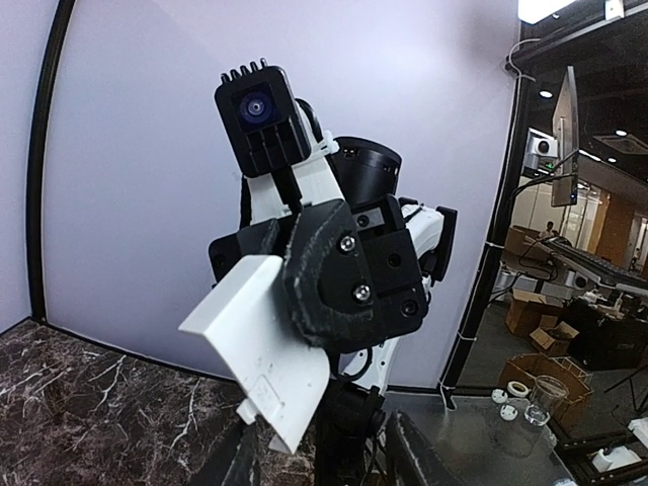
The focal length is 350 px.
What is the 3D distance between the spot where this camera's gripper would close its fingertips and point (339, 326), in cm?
3.4

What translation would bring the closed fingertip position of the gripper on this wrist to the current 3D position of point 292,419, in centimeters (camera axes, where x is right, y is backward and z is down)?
(-0.9, -0.2, -0.2)

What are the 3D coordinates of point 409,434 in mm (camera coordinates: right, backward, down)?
(23, -74, 47)

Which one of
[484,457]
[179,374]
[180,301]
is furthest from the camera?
[180,301]

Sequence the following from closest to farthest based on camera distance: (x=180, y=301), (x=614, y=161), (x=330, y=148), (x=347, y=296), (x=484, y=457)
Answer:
1. (x=347, y=296)
2. (x=330, y=148)
3. (x=484, y=457)
4. (x=180, y=301)
5. (x=614, y=161)

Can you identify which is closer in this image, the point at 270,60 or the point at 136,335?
the point at 270,60

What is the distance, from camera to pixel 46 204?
25.58 inches

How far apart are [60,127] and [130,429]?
649 millimetres

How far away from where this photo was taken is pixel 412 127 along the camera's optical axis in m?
0.593

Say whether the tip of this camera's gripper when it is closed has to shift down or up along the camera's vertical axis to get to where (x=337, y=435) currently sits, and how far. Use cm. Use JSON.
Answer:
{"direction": "down", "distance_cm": 23.5}

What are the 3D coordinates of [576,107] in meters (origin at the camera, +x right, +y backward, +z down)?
(0.398, -0.397, -0.208)

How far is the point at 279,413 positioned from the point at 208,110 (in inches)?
24.31

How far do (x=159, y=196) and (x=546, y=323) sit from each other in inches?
139.07

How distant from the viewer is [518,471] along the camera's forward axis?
1.538ft

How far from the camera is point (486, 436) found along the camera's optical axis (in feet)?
1.869

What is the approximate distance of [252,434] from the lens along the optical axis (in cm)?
7.9

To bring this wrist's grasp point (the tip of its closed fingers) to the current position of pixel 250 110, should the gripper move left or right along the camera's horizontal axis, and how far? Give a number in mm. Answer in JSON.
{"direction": "left", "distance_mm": 33}

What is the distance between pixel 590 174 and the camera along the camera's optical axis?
3.271m

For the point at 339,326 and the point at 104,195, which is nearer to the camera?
the point at 339,326

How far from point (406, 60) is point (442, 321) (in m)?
0.523

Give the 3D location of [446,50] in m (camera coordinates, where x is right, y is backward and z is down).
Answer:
(0.245, -0.552, -0.366)

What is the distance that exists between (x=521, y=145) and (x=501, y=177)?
0.258 feet

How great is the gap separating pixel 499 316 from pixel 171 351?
3.610 metres

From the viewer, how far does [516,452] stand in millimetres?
522

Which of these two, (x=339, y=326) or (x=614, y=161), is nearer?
(x=339, y=326)

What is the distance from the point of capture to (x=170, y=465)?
0.405 meters

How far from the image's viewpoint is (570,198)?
0.425m
